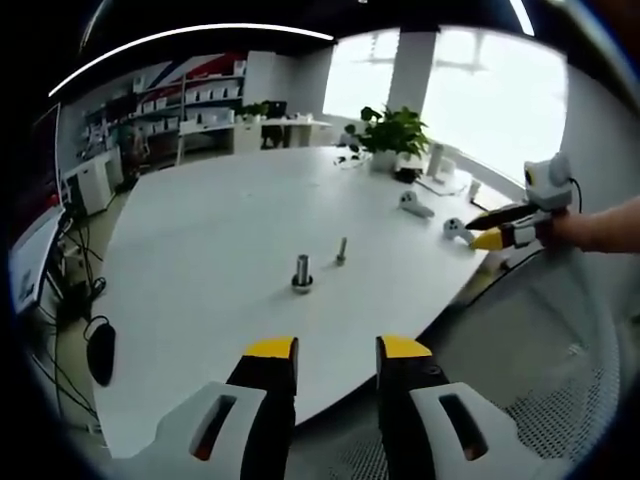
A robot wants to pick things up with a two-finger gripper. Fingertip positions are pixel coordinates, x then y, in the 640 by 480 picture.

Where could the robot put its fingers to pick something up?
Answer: [[291, 275], [312, 268]]

